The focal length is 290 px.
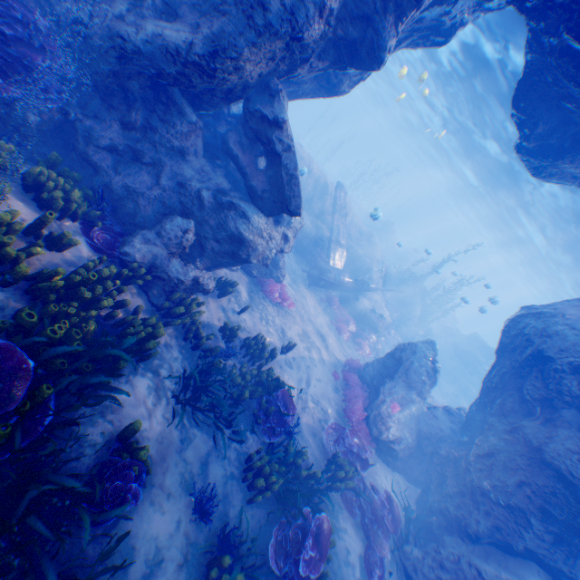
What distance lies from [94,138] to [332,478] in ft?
34.8

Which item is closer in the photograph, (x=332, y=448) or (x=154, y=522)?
(x=154, y=522)

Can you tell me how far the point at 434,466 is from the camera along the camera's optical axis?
1058cm

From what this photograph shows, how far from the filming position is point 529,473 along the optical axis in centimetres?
752

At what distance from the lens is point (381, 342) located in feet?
75.9

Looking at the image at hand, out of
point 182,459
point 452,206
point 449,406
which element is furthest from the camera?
point 452,206

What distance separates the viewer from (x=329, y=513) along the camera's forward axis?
25.3ft

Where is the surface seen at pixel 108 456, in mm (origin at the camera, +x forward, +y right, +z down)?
(4469, -2800, 2563)

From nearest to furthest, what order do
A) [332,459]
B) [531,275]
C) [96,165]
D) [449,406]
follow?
[96,165]
[332,459]
[449,406]
[531,275]

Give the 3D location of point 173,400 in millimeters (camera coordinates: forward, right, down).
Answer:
(6309, -2533, 2395)

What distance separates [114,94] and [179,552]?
30.6 ft

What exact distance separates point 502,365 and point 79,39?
50.9 ft

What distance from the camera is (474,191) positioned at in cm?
3372

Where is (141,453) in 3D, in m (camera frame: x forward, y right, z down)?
(4.54, -2.32, 2.56)

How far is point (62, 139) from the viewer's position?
23.0ft

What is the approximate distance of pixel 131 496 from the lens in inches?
165

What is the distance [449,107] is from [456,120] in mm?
1275

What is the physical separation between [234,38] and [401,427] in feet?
40.2

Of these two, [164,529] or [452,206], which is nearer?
[164,529]

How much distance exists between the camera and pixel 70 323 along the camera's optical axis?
15.3 ft

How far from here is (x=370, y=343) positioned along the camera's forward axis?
18.6 meters

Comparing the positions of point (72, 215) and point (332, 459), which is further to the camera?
point (332, 459)

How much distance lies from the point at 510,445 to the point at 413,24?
11.7 m
